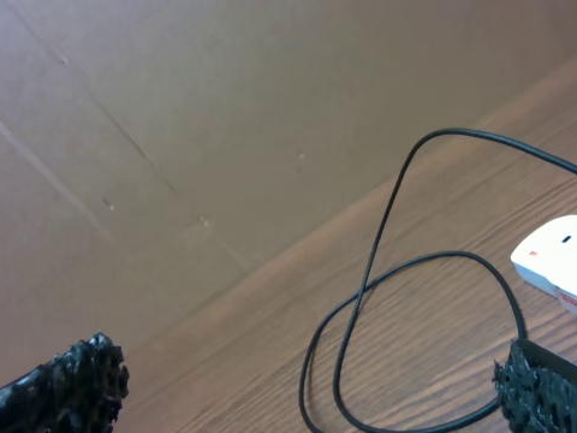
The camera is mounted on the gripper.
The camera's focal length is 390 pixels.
(1) What's the distance to the point at x=518, y=324 from the camera position? Measure in inches.
Solution: Approx. 10.5 inches.
(2) Estimate how far the point at x=518, y=324 lies from the point at x=482, y=318 in the physical scene. Measure in inches.
Solution: Approx. 1.3 inches.
(3) How far is the point at x=249, y=150 away from the point at x=397, y=142? Measure in inches.
Solution: Approx. 9.0 inches.
(4) Could you estimate how much farther the point at x=208, y=203 is from the camera than the point at x=482, y=318? Measure in inches.
Solution: Approx. 13.2 inches.
(5) Could you check which is nearer to the camera, the point at x=522, y=165 or the point at x=397, y=142?
Solution: The point at x=522, y=165.
(6) Given 60 inches, is the point at x=249, y=150 nearer the camera than that?
Solution: Yes.
(7) The point at x=208, y=203 and the point at x=522, y=165: distance? Measure in inches.
Solution: Approx. 17.5 inches.
(8) Compute the depth of the point at x=376, y=353 in camera coordinates. Measure in inches.
Solution: Approx. 13.4 inches.
